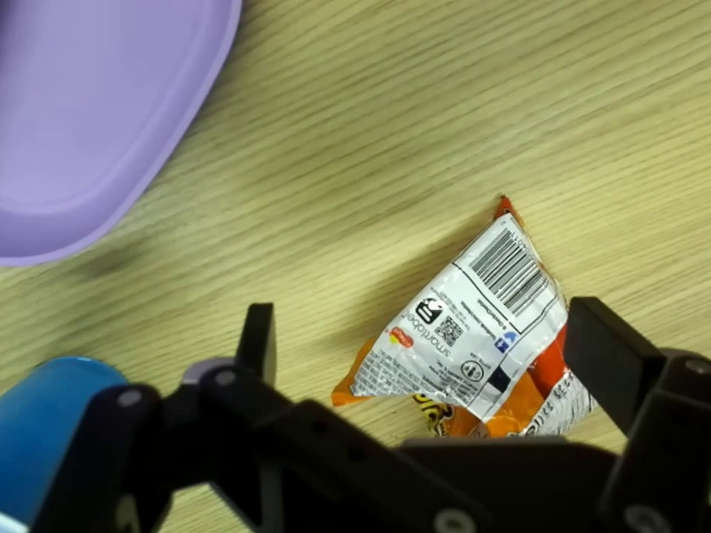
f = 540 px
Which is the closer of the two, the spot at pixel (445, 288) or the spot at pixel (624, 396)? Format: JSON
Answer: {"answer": "spot at pixel (624, 396)"}
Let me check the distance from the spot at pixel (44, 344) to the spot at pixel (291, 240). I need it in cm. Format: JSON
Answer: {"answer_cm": 13.6}
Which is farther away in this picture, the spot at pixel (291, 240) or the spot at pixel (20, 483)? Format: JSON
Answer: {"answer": "spot at pixel (291, 240)"}
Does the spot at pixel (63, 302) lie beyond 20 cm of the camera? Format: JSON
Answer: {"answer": true}
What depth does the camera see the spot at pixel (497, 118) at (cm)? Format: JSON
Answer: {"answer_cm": 25.2}
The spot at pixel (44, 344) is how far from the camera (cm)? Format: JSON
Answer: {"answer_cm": 26.4}
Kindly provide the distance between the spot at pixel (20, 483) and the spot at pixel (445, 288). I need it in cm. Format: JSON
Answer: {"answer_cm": 17.6}
